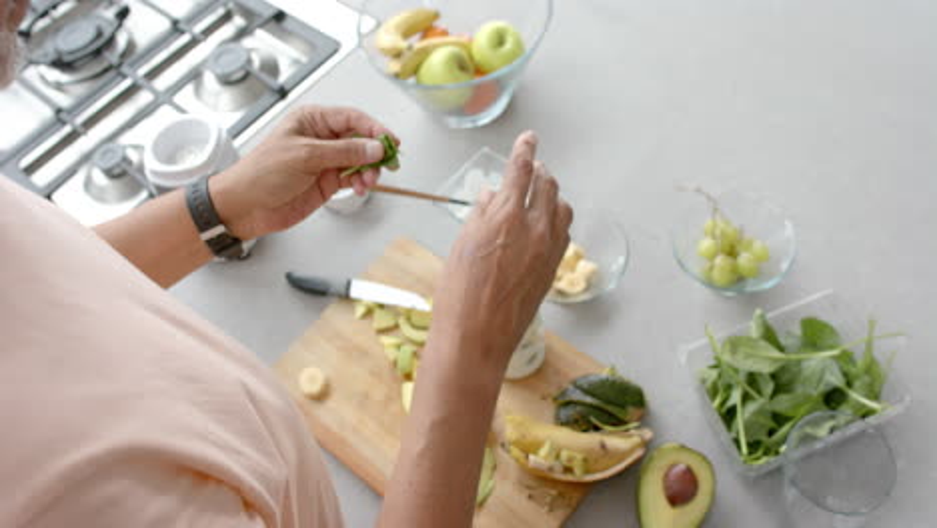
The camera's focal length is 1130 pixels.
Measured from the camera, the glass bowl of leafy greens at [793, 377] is 0.856m away.
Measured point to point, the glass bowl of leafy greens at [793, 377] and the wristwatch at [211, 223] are 0.466m apart.
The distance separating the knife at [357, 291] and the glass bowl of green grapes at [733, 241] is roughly 0.321m.
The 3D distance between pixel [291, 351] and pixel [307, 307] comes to 0.050m.
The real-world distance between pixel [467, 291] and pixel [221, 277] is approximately 0.336m.
